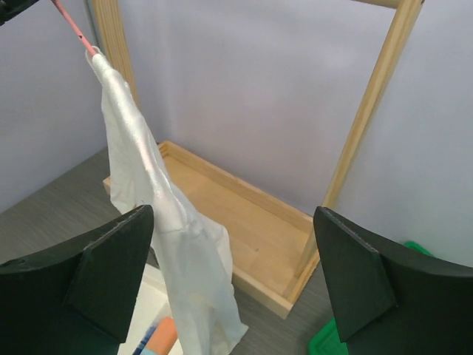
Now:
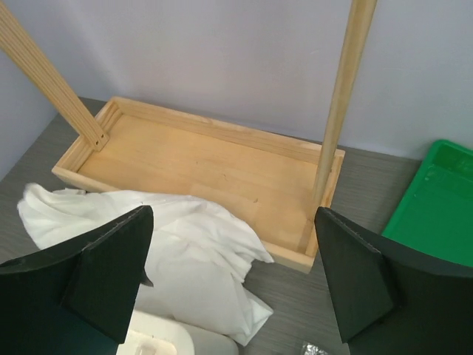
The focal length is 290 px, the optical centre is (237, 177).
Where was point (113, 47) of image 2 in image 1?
[182, 107]
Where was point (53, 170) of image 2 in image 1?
[104, 181]
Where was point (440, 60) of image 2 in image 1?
[413, 180]
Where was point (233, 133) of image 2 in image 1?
[252, 193]
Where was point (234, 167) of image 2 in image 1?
[245, 220]
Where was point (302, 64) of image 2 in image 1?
[317, 157]
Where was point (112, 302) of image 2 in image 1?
on the gripper
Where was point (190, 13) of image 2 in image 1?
[247, 102]
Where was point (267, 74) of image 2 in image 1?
[290, 157]
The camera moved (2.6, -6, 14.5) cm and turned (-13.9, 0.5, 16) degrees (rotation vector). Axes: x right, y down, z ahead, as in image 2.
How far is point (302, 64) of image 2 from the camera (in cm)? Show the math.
Same point in image 1: (317, 157)
Lens distortion: small
Corrected for the turn = (317, 157) rotated by (13.9, -0.5, -16) degrees = (300, 62)
Parallax in x = 300 − 302 = -2 px, too small to triangulate
Estimated depth ≈ 50.0 cm
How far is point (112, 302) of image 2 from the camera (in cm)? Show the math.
Same point in image 1: it moves with the camera, so can't triangulate
Estimated depth ≈ 10.3 cm
